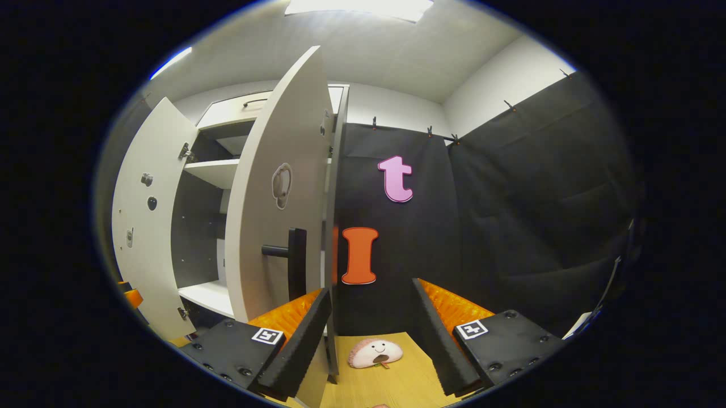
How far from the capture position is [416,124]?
65.65 inches

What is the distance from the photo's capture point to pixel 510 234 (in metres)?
0.646

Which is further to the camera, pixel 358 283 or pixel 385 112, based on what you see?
pixel 385 112

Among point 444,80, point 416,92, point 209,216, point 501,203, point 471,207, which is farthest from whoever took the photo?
point 416,92

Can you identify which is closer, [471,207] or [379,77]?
[471,207]

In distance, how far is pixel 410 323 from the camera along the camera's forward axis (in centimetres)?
72.8

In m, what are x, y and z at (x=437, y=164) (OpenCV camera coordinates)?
(0.430, -0.296, 0.987)

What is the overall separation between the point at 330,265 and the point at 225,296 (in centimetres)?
48.5

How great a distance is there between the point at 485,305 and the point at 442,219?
1.899 feet

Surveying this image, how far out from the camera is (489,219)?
2.498ft

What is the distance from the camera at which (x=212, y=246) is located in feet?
1.781

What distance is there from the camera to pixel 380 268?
31.12 inches

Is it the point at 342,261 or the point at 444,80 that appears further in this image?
the point at 444,80

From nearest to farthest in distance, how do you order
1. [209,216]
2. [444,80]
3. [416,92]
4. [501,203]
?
[209,216] → [501,203] → [444,80] → [416,92]

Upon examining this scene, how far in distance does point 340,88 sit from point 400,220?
688 millimetres

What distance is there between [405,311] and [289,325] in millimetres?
868

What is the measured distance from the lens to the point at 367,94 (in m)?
1.693

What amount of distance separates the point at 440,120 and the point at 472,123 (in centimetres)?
46.5

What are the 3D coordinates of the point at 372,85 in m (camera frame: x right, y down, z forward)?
(0.098, -1.705, 1.763)

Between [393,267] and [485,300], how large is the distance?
53.0cm

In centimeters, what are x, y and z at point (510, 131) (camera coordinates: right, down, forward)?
(79.6, -47.4, 67.1)

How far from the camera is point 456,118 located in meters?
1.616

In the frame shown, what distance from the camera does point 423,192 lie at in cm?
92.1
